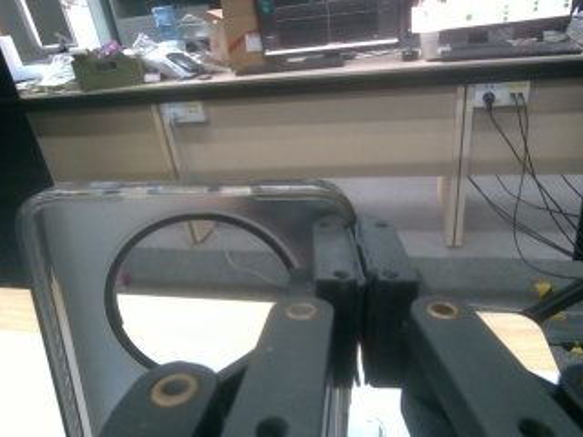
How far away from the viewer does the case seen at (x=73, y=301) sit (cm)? About 13.9 cm.
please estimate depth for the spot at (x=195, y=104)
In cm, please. About 160.5 cm.
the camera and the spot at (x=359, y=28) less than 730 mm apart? No.
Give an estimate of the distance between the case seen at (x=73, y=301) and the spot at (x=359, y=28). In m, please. About 1.752 m.
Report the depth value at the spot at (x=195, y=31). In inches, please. About 76.3 in.
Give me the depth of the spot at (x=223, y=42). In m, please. About 1.770 m.
